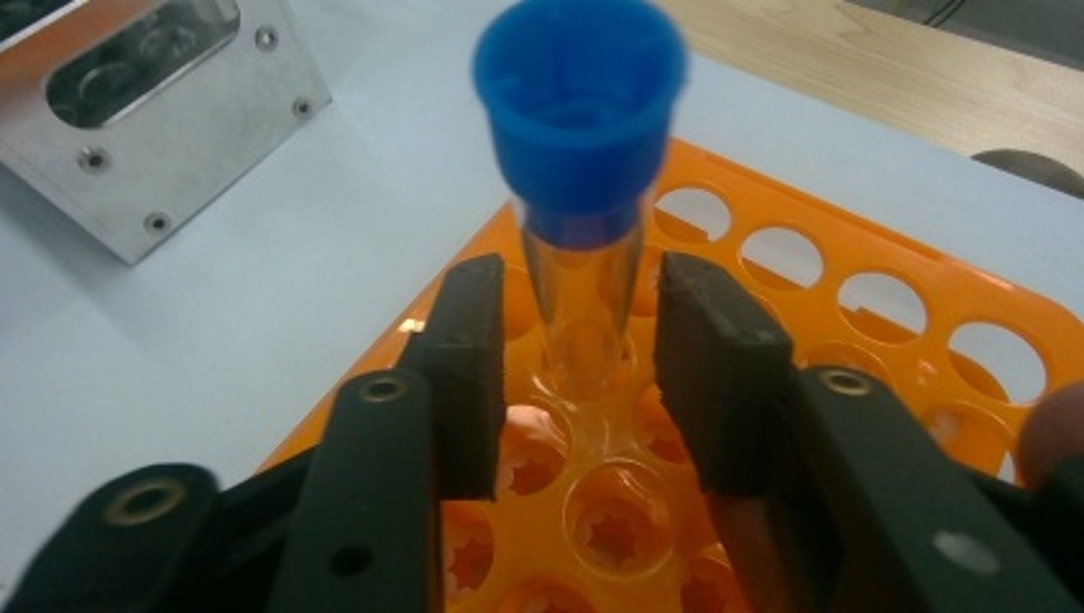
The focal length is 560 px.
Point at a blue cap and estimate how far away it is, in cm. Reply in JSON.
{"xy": [576, 57], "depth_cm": 4.7}
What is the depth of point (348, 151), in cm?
21.9
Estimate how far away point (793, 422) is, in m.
0.067
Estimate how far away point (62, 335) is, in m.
0.185
